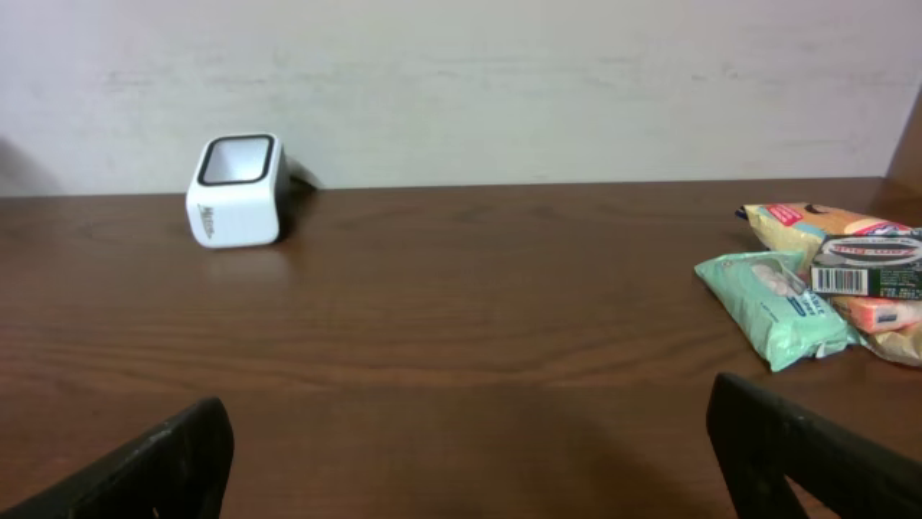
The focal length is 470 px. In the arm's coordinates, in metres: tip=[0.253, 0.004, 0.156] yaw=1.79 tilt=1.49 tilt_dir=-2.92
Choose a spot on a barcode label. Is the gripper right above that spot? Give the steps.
Barcode label: pixel (833, 280)
Going straight down, the gripper lands: below the picture
Error right in the picture ~ 0.263 m
Error up in the picture ~ 0.215 m
Picture right, in the arm's axes = (cos(yaw), sin(yaw)) = (cos(1.79), sin(1.79)) = (-0.217, 0.976)
Picture up, in the arm's axes = (-sin(yaw), cos(yaw)) = (-0.976, -0.217)
Move = error right * picture right + error up * picture up = 0.263 * (-0.217, 0.976) + 0.215 * (-0.976, -0.217) = (-0.267, 0.210) m
Goal = tip + move = (0.253, 0.004) + (-0.267, 0.210) = (-0.014, 0.214) m
Distance to move = sqrt((-0.267)**2 + 0.210**2) = 0.340 m
Lined up (within 0.02 m)? 0.340 >= 0.02, so no
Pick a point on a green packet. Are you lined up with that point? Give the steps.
Green packet: pixel (793, 325)
Going straight down, the gripper lands: below the picture
Error right in the picture ~ 0.230 m
Error up in the picture ~ 0.194 m
Picture right, in the arm's axes = (cos(yaw), sin(yaw)) = (cos(1.79), sin(1.79)) = (-0.217, 0.976)
Picture up, in the arm's axes = (-sin(yaw), cos(yaw)) = (-0.976, -0.217)
Move = error right * picture right + error up * picture up = 0.230 * (-0.217, 0.976) + 0.194 * (-0.976, -0.217) = (-0.239, 0.182) m
Goal = tip + move = (0.253, 0.004) + (-0.239, 0.182) = (0.014, 0.186) m
Distance to move = sqrt((-0.239)**2 + 0.182**2) = 0.300 m
Lined up (within 0.02 m)? 0.300 >= 0.02, so no
